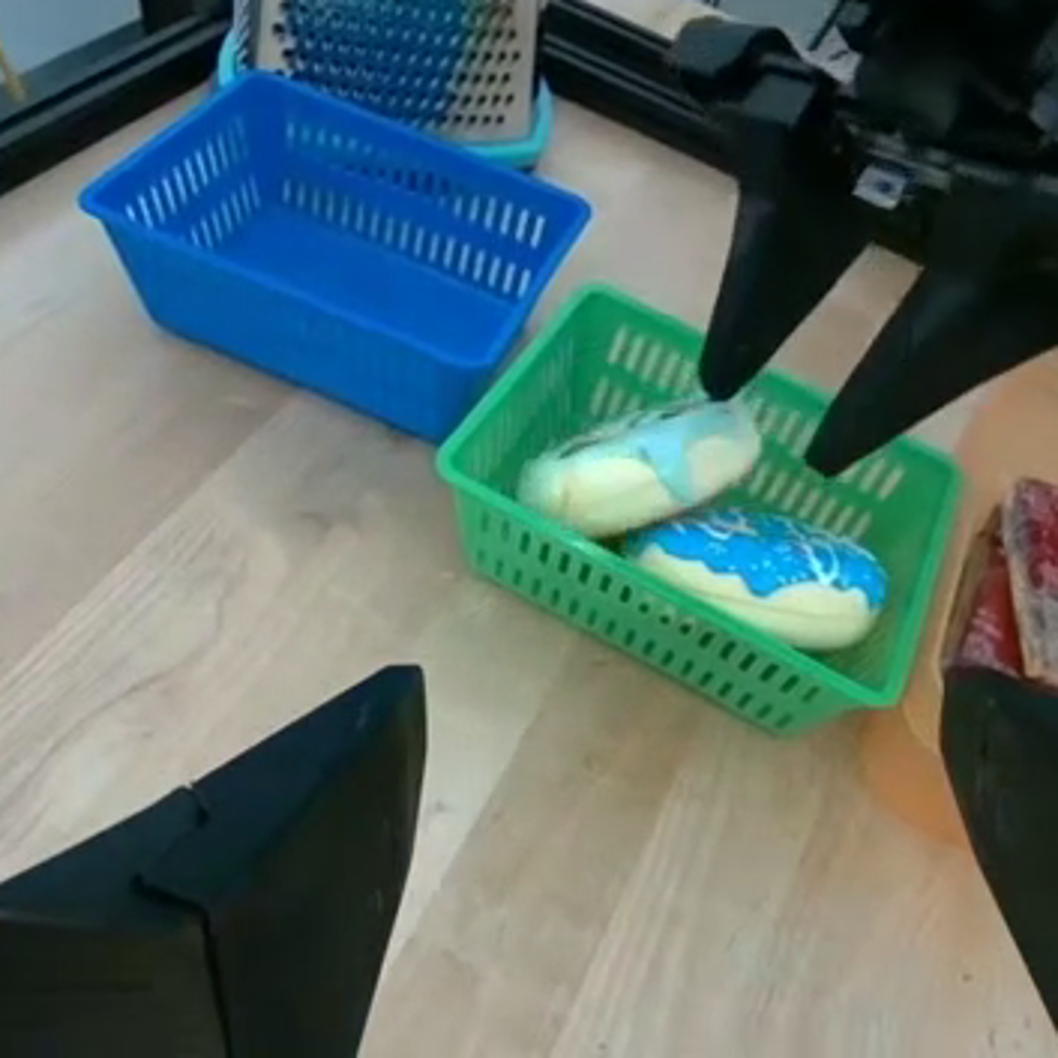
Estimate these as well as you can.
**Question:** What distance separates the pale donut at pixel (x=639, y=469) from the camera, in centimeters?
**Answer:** It's 29.4 centimeters away.

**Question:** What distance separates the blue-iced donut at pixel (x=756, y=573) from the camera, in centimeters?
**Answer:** It's 28.5 centimeters away.

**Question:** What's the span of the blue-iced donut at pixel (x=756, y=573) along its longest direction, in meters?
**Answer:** 0.069 meters, roughly.

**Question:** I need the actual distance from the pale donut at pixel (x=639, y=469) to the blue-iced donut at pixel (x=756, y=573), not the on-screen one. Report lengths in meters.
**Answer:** Estimated: 0.047 meters.

